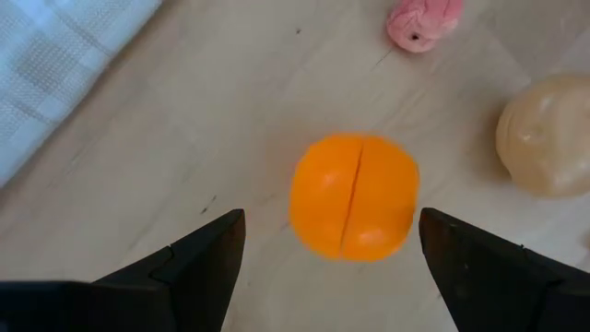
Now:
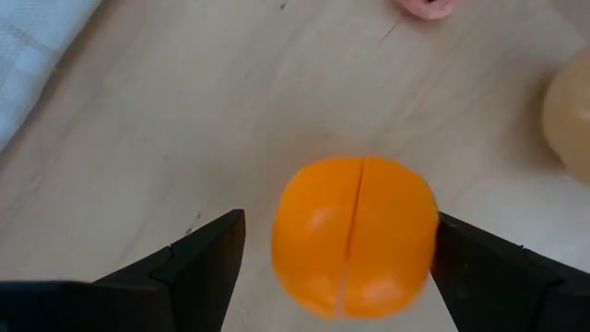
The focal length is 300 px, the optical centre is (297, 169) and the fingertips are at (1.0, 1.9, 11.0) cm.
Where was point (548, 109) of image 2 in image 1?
[500, 130]
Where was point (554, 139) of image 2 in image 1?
[504, 155]
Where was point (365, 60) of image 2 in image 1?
[362, 79]
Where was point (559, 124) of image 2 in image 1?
[506, 142]
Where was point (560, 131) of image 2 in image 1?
[507, 148]
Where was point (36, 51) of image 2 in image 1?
[98, 50]
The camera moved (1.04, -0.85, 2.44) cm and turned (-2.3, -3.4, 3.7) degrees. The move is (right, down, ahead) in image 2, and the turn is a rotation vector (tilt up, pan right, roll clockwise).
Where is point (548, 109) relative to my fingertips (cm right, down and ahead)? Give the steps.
In image 1: (500, 130)
Lens distortion: small
Corrected for the turn = (500, 130) rotated by (2.3, 3.4, -3.7) degrees = (525, 101)
Shift in x = 525 - 548 = -23 px
Pixels from centre = 525 - 297 = 228 px
Depth = (focal length * move right - pixels from centre * move ahead) / shift = (300 * 1.04 - 228 * 2.44) / (-23) = (312 - 556.32) / (-23) = -244.32 / (-23) = 10.6 cm
Right of the camera ≈ 9.0 cm
Down from the camera ≈ -2.2 cm
From the fingertips = (right, down, depth) - fingertips = (9.0, -2.2, 10.6) - (1.0, 1.9, 11.0) = (8.0, -4.1, -0.4) cm
Between the fingers? no
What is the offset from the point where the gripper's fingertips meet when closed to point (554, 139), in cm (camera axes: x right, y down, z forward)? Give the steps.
In image 1: (504, 155)
Lens distortion: small
Corrected for the turn = (504, 155) rotated by (2.3, 3.4, -3.7) degrees = (530, 127)
Shift in x = 530 - 554 = -24 px
Pixels from centre = 530 - 297 = 233 px
Depth = (focal length * move right - pixels from centre * move ahead) / shift = (300 * 1.04 - 233 * 2.44) / (-24) = (312 - 568.52) / (-24) = -256.52 / (-24) = 10.7 cm
Right of the camera = (x - centre x) * depth / focal length = (554 - 297) * 10.7 / 300 = 9.2 cm
Down from the camera = (y - centre y) * depth / focal length = (139 - 169) * 10.7 / 300 = -1.1 cm
From the fingertips = (right, down, depth) - fingertips = (9.2, -1.1, 10.7) - (1.0, 1.9, 11.0) = (8.2, -3.0, -0.3) cm
Between the fingers? no
